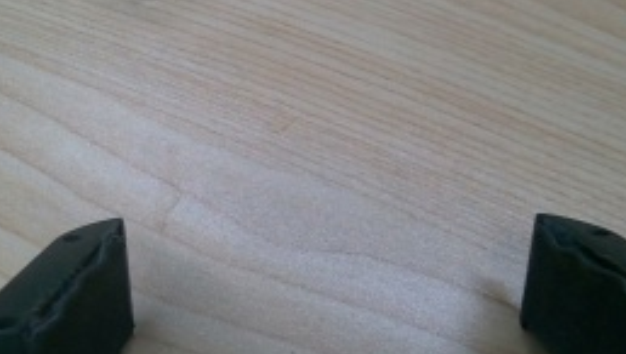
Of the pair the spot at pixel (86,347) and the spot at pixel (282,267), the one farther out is the spot at pixel (282,267).
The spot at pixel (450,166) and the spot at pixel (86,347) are 9 cm apart.
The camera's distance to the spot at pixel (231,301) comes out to 11 cm.
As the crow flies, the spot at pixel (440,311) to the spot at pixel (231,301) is 4 cm.
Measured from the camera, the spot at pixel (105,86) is 13 cm away.
